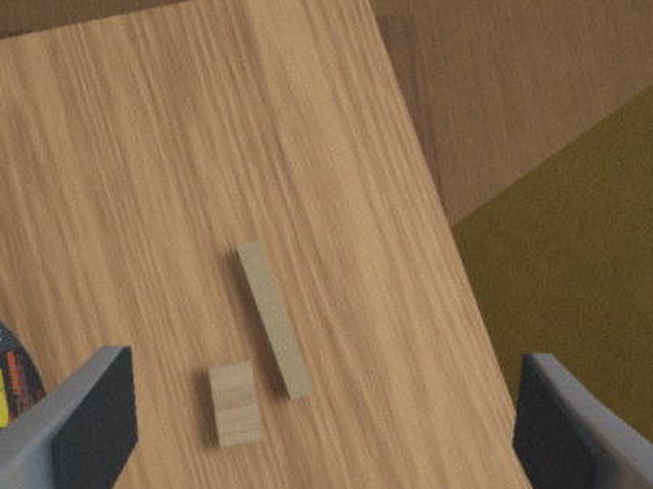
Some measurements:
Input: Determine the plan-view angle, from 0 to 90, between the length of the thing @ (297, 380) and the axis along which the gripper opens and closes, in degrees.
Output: 68 degrees.
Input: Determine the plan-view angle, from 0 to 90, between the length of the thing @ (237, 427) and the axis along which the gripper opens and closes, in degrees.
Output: 79 degrees.
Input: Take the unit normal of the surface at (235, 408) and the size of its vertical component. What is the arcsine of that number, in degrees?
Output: 90 degrees.
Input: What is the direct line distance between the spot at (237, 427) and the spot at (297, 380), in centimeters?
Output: 4.8cm.
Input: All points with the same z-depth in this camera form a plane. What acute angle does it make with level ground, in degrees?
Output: 15 degrees.
